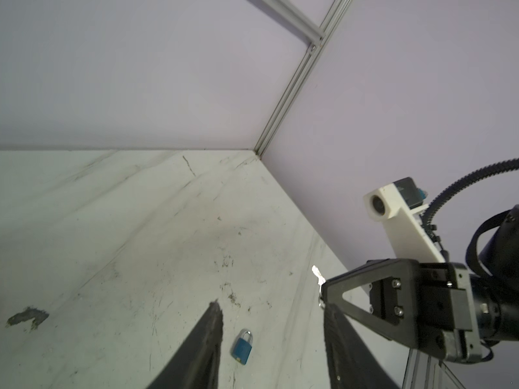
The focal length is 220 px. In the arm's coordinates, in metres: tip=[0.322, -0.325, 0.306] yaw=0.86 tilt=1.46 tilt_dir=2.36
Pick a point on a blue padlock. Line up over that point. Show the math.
Blue padlock: at (242, 347)
Spot straight below the gripper: below the image
Gap right in the image ≈ 0.097 m
Gap up in the image ≈ 0.105 m
Image right, in the arm's axes = (cos(yaw), sin(yaw)) = (cos(0.86), sin(0.86)) = (0.652, 0.758)
Image up, in the arm's axes = (-sin(yaw), cos(yaw)) = (-0.758, 0.652)
Move = gap right × image right + gap up × image up = 0.097 × (0.652, 0.758) + 0.105 × (-0.758, 0.652) = (-0.016, 0.142) m
Goal = tip + move = (0.322, -0.325) + (-0.016, 0.142) = (0.306, -0.183) m
Length of the move = √((-0.016)² + 0.142²) = 0.143 m
Already lined up (within 0.02 m)? 0.143 ≥ 0.02, so no
